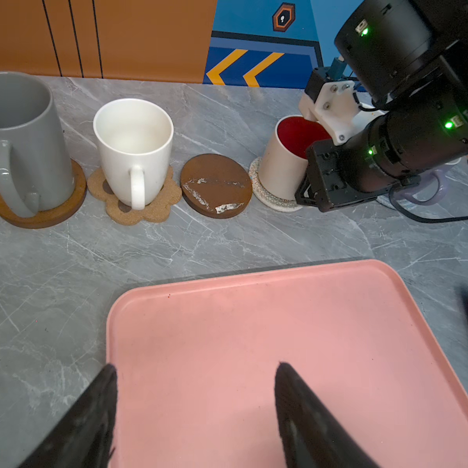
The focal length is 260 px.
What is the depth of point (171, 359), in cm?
26.7
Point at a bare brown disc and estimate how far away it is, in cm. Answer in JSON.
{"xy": [215, 186], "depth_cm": 38.4}
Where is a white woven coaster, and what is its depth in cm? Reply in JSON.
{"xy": [272, 201], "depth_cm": 39.4}
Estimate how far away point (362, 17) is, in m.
0.183
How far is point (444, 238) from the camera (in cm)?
42.8
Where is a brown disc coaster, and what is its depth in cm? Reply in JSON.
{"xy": [50, 215], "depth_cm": 31.6}
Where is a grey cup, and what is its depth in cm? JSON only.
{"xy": [14, 133], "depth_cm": 22.6}
